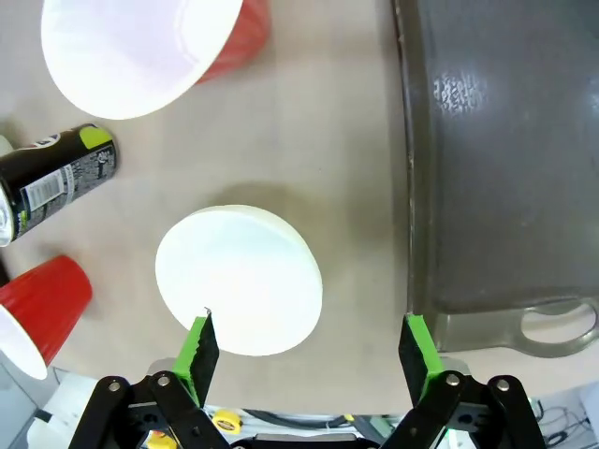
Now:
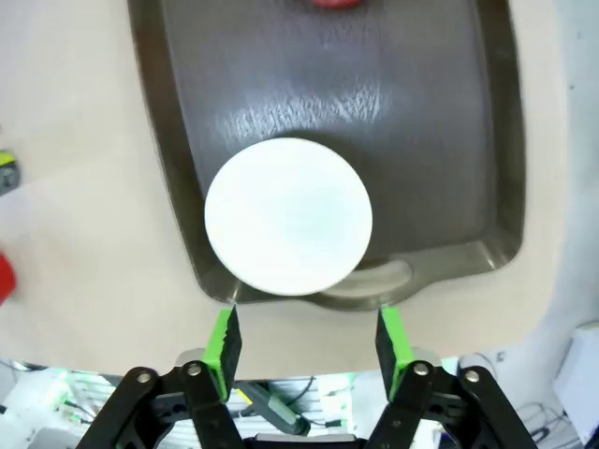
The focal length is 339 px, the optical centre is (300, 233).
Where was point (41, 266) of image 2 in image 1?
[139, 283]
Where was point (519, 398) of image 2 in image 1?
[547, 402]
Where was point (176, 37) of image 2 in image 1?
[433, 15]
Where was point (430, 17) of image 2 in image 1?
out of view
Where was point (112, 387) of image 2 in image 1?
hidden
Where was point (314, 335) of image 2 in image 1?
[484, 371]
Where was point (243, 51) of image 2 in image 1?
[517, 62]
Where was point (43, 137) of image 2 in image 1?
[170, 111]
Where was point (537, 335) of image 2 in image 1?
hidden
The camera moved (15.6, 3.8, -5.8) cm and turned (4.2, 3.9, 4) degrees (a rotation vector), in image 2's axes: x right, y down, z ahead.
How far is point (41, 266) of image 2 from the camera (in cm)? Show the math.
Match in image 1: (139, 283)
Lens distortion: too large to triangulate
Depth ≈ 33.2 cm
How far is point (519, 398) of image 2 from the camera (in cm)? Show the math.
Match in image 1: (547, 402)
Lens distortion: too large to triangulate
Depth ≈ 158.7 cm
